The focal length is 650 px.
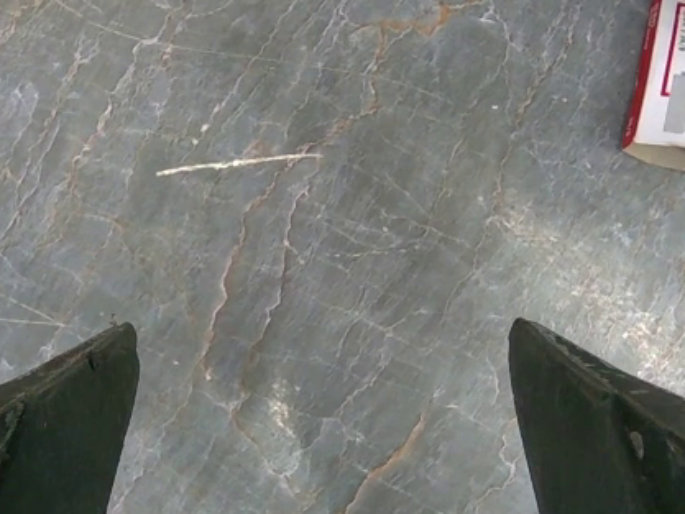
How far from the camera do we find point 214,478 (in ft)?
0.859

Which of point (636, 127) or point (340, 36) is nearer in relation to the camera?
point (636, 127)

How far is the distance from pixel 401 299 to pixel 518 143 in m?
0.081

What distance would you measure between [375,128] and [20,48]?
15.8cm

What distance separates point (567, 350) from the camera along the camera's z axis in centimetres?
12.2

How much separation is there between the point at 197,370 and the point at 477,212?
0.435 ft

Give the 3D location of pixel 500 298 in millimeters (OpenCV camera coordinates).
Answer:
(65, 17, 266)

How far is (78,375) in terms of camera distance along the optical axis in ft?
0.373

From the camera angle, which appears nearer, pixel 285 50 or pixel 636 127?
pixel 636 127

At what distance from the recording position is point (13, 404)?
0.096 meters

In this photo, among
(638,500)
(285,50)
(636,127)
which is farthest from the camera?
(285,50)

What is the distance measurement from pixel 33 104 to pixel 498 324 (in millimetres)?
218

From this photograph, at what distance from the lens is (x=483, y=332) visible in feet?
0.868

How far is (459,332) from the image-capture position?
0.869ft

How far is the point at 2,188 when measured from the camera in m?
0.271

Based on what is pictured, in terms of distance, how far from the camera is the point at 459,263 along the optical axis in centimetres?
26.7

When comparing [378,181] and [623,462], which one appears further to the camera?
[378,181]

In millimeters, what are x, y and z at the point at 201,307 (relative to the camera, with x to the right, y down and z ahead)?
(-59, 21, 267)

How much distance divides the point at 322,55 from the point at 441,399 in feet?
0.500

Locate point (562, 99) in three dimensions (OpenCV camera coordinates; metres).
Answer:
(0.092, -0.066, 0.271)

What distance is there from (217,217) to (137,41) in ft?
0.277

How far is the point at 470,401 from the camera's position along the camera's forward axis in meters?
0.263

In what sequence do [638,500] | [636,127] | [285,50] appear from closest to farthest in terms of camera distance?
[638,500], [636,127], [285,50]
